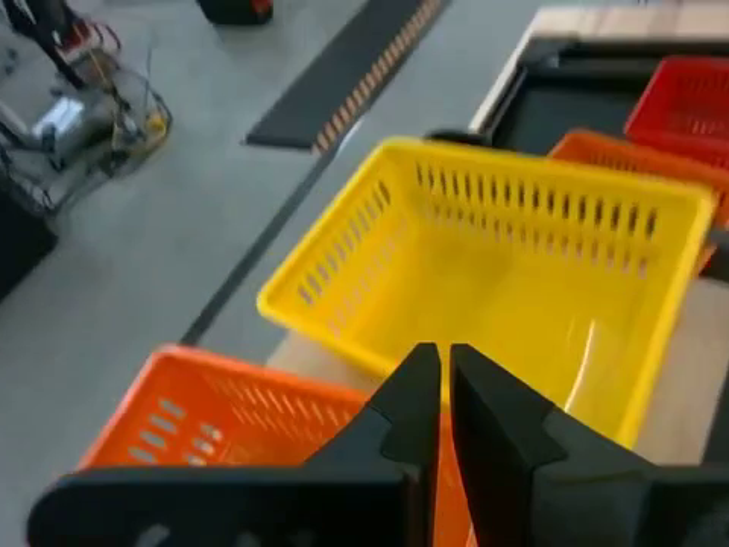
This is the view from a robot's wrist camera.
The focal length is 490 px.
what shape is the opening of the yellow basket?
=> Rectangular with rounded corners
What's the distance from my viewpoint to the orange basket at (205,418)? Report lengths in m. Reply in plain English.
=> The orange basket at (205,418) is at a depth of 0.22 m.
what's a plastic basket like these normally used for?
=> Holding and sorting items
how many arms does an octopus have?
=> An octopus has eight arms.
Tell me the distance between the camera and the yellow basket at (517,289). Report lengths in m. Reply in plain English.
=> The camera is separated from the yellow basket at (517,289) by 0.24 m.
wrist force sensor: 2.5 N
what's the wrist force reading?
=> The wrist force sensor reads 2.5 N.
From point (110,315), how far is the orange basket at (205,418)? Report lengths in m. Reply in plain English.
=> The distance of point (110,315) from the orange basket at (205,418) is about 1.90 m.
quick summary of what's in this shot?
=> A dark gripper is in front of yellow, orange and red plastic baskets, with a grey floor and some cables in the background.
